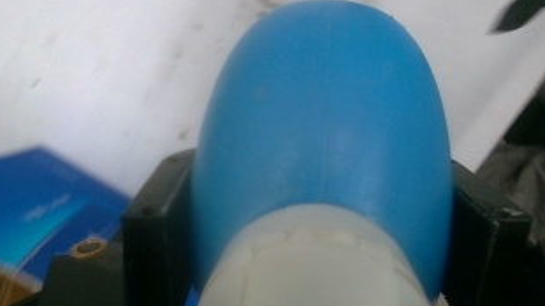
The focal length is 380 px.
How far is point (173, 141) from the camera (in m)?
0.37
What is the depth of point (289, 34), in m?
0.09
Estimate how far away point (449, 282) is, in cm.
8.7
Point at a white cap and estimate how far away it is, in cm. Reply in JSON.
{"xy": [315, 305], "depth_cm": 5.3}
